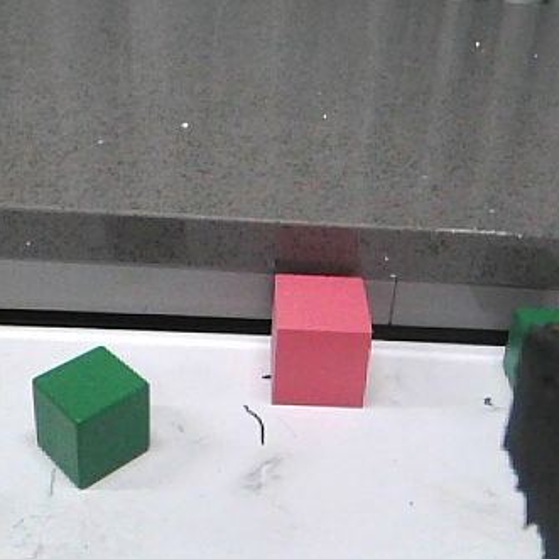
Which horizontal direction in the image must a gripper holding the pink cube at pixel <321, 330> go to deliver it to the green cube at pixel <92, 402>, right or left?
Left.

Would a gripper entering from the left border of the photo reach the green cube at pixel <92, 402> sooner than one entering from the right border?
Yes.

